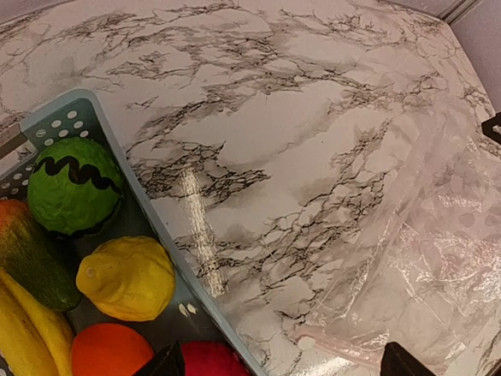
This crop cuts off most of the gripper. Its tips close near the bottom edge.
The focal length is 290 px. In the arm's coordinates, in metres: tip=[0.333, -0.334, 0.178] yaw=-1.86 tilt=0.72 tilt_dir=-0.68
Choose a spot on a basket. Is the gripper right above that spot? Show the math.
Basket: pixel (192, 319)
Spot straight below the gripper: (223, 310)
Gap right in the image ≈ -0.029 m
Gap up in the image ≈ -0.009 m
Image right, in the arm's axes = (cos(yaw), sin(yaw)) = (cos(-1.86), sin(-1.86)) = (-0.285, -0.958)
Image up, in the arm's axes = (-sin(yaw), cos(yaw)) = (0.958, -0.285)
Move = gap right × image right + gap up × image up = -0.029 × (-0.285, -0.958) + (-0.009) × (0.958, -0.285) = (0.000, 0.030) m
Goal = tip + move = (0.333, -0.334) + (0.000, 0.030) = (0.333, -0.304) m
Length of the move = √(0.000² + 0.030²) = 0.030 m
Lined up (within 0.02 m)? 0.030 ≥ 0.02, so no
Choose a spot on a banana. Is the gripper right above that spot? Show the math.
Banana: pixel (50, 323)
Spot straight below the gripper: (223, 310)
Gap right in the image ≈ -0.152 m
Gap up in the image ≈ -0.016 m
Image right, in the arm's axes = (cos(yaw), sin(yaw)) = (cos(-1.86), sin(-1.86)) = (-0.285, -0.958)
Image up, in the arm's axes = (-sin(yaw), cos(yaw)) = (0.958, -0.285)
Move = gap right × image right + gap up × image up = -0.152 × (-0.285, -0.958) + (-0.016) × (0.958, -0.285) = (0.028, 0.150) m
Goal = tip + move = (0.333, -0.334) + (0.028, 0.150) = (0.361, -0.184) m
Length of the move = √(0.028² + 0.150²) = 0.153 m
Lined up (within 0.02 m)? 0.153 ≥ 0.02, so no
